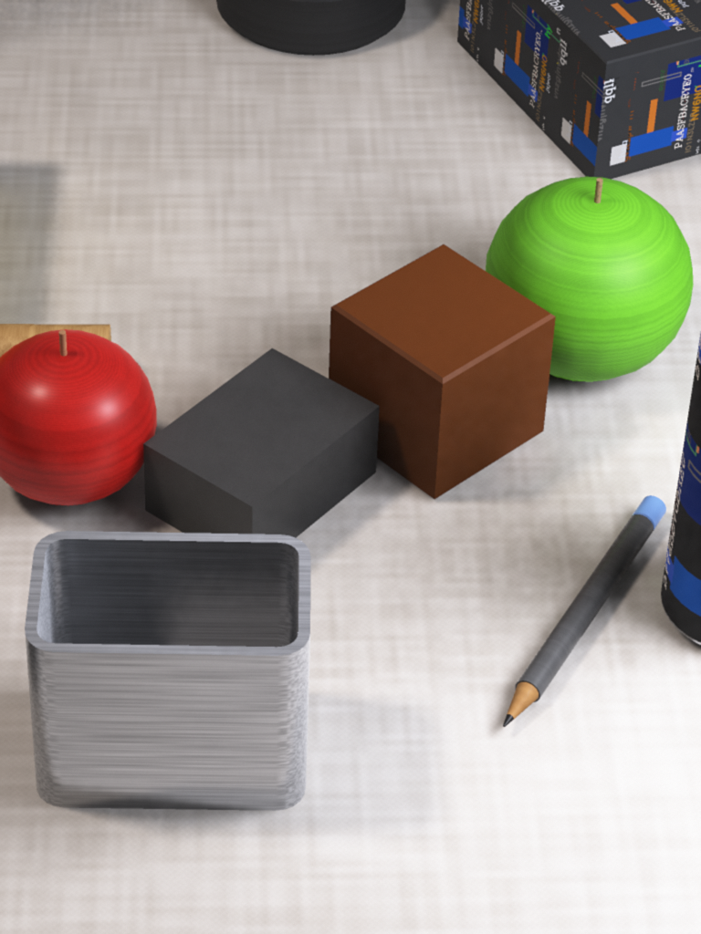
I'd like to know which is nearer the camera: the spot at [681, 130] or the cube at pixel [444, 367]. The cube at pixel [444, 367]
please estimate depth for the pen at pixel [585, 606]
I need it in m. Approx. 0.942 metres
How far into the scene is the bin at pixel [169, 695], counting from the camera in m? Approx. 0.841 metres
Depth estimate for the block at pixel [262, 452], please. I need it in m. Approx. 0.962 metres
